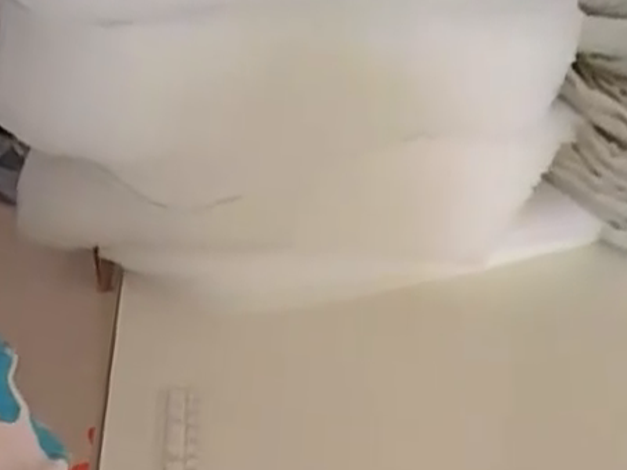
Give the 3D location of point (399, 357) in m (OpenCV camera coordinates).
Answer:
(0.050, 0.071, 0.545)

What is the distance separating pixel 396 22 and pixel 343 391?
21.4cm

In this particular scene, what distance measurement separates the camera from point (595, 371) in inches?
23.83

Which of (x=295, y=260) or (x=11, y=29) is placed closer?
(x=11, y=29)

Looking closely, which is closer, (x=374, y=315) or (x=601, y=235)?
(x=374, y=315)

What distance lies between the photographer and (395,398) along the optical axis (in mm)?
558

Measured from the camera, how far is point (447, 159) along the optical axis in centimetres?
53.0

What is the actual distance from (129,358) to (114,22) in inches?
8.69

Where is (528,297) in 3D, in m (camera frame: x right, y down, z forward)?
(0.129, 0.038, 0.568)

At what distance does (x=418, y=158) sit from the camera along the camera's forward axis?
52.9 centimetres

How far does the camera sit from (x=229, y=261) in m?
0.52

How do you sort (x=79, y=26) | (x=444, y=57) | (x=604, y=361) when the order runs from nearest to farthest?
(x=79, y=26) → (x=444, y=57) → (x=604, y=361)

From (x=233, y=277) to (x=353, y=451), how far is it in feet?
0.47

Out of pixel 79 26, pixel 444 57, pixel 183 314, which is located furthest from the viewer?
pixel 183 314

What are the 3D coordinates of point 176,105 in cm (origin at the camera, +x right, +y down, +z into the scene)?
(-6.9, -6.5, 47.1)

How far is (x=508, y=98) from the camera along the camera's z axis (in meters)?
0.50

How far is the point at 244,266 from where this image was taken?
1.701ft

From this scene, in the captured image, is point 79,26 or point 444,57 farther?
point 444,57

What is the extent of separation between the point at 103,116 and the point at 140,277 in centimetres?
10.2

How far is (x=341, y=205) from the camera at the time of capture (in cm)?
53.8

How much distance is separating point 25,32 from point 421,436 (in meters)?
0.33

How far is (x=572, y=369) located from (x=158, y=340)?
0.854 feet

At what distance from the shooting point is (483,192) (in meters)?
0.53
